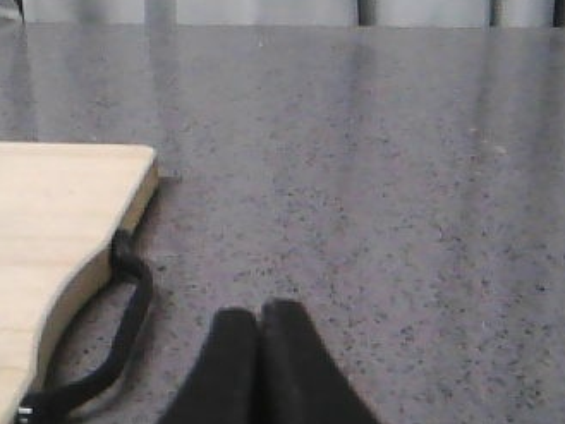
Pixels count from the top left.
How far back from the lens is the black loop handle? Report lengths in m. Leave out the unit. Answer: 0.293
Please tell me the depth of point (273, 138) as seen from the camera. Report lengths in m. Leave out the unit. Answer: 0.474
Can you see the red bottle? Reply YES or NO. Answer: NO
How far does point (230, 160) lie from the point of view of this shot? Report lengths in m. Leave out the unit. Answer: 0.442
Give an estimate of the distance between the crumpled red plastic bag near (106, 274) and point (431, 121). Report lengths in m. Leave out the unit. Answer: crumpled red plastic bag not visible
